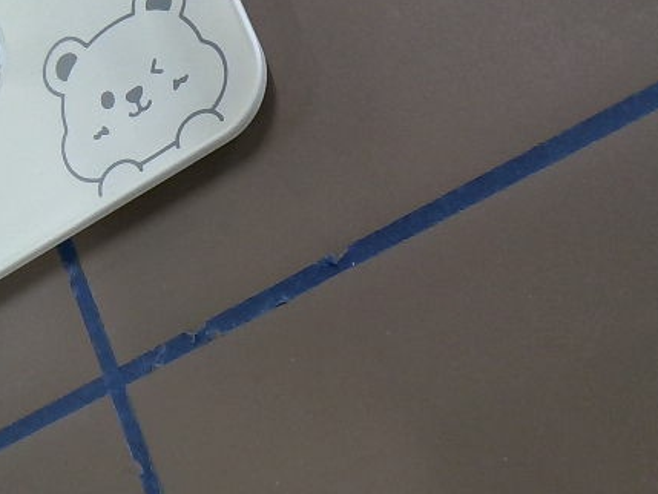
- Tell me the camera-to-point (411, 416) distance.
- 300mm.
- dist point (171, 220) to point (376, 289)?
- 112mm.
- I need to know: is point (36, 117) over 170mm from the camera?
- Yes.
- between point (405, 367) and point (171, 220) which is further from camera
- Point (171, 220).
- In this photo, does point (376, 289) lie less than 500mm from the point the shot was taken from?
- Yes.
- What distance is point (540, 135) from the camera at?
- 293mm.
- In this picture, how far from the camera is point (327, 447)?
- 313mm.
